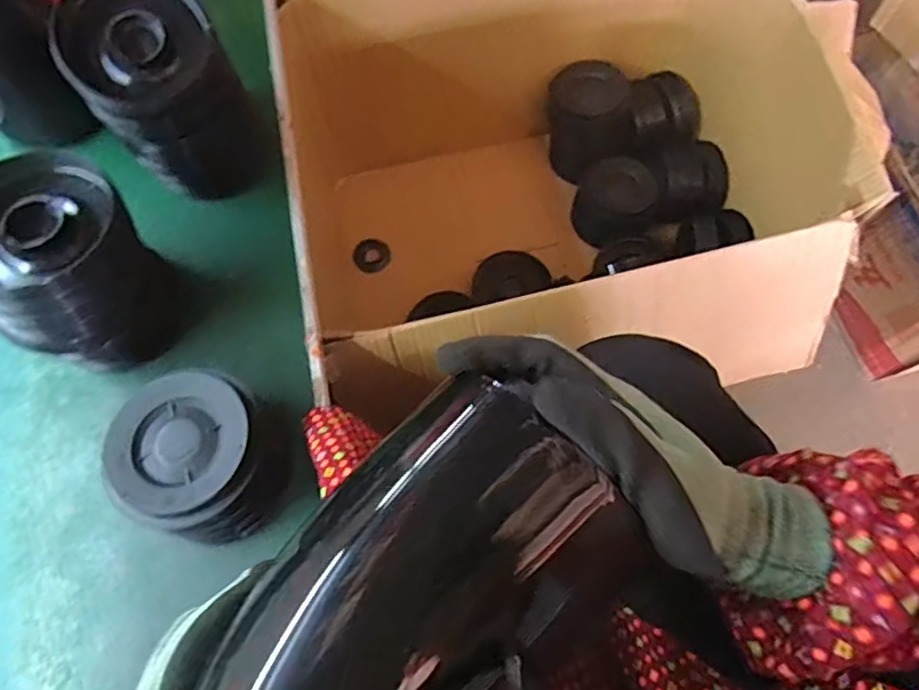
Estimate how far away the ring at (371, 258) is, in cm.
105.2
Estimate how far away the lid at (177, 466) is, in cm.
48.7
